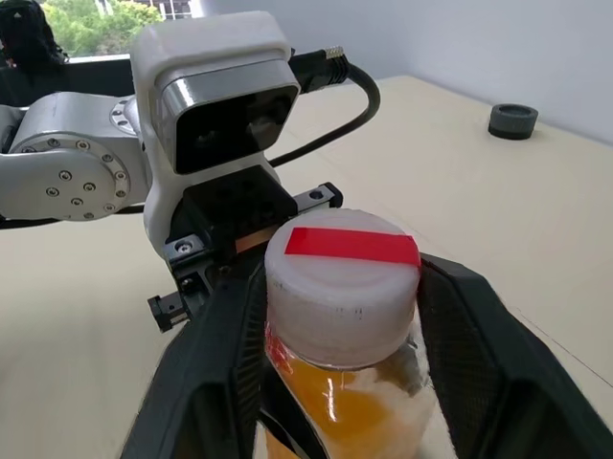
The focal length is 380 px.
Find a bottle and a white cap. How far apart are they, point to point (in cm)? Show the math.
Bottle: at (346, 349), depth ≈ 8.9 cm
White cap: at (341, 311), depth ≈ 8.3 cm
Difference in the image plane ≈ 1.1 cm
Depth difference = 8.9 − 8.3 = 0.6 cm
Total distance = √(difference in the image plane² + depth difference²) = √(1.1² + 0.6²) = 1.3 cm
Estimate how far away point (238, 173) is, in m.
0.15
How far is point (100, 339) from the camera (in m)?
0.27
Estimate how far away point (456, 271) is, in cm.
8.3
